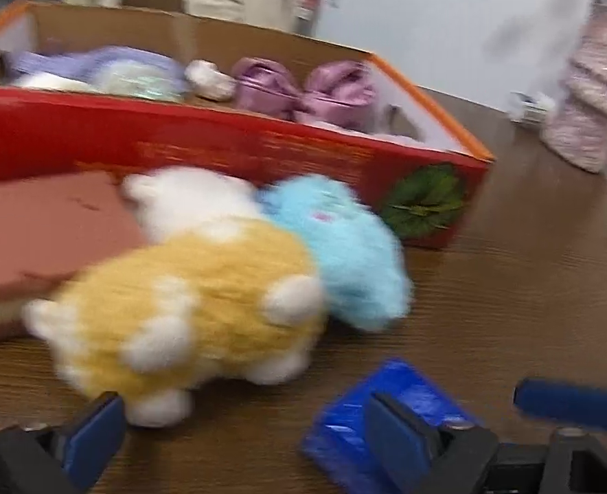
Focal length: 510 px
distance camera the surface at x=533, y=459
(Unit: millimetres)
85 millimetres.

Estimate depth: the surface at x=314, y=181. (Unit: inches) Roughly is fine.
10 inches.

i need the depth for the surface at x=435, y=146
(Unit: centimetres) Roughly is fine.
36 centimetres.

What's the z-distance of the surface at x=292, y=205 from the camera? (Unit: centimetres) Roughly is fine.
23 centimetres.

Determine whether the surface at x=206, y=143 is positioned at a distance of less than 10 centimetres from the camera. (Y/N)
N.

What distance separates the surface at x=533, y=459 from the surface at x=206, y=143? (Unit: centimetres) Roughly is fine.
21 centimetres.

